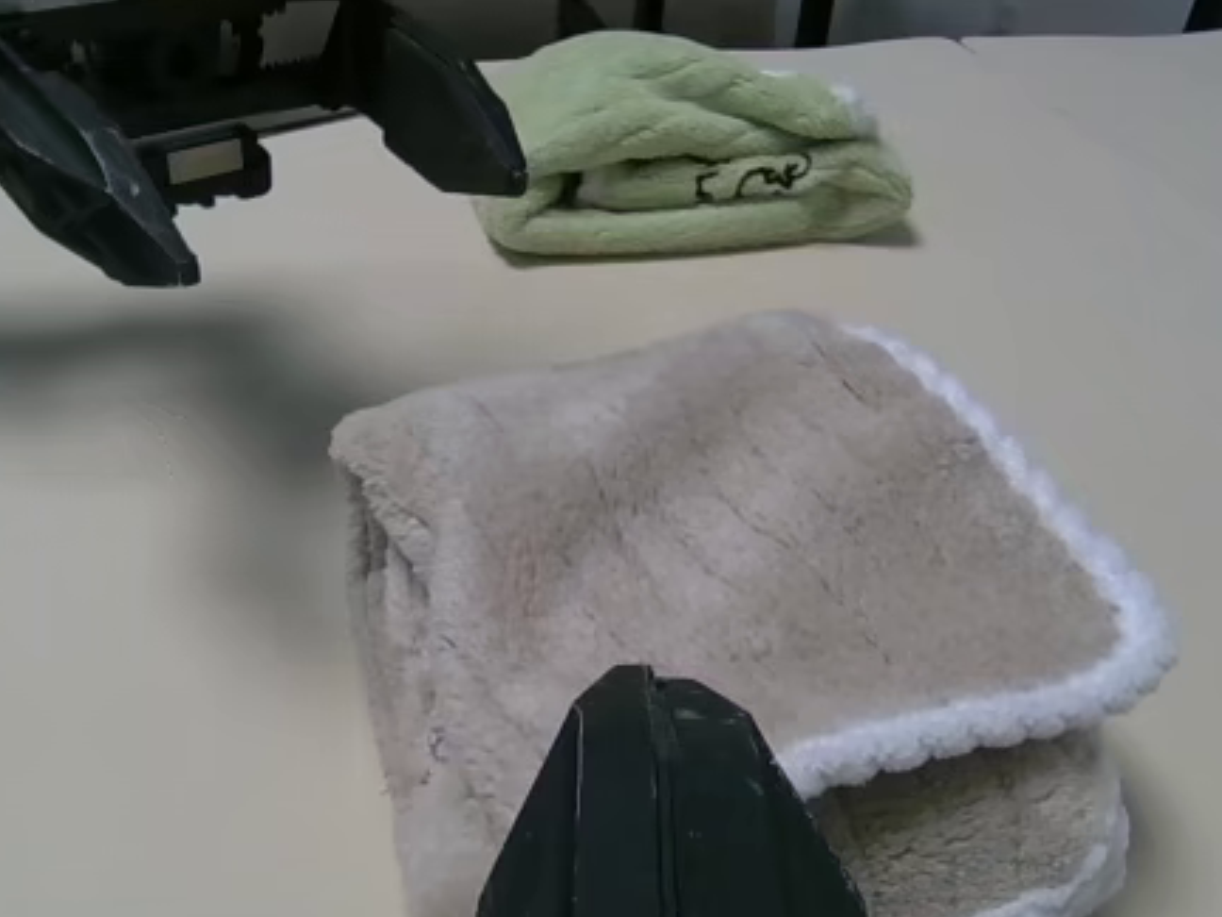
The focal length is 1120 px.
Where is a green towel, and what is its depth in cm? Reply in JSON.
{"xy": [671, 148], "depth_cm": 43.7}
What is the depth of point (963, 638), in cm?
20.4
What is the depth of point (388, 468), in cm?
23.0
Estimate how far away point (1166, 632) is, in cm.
20.2
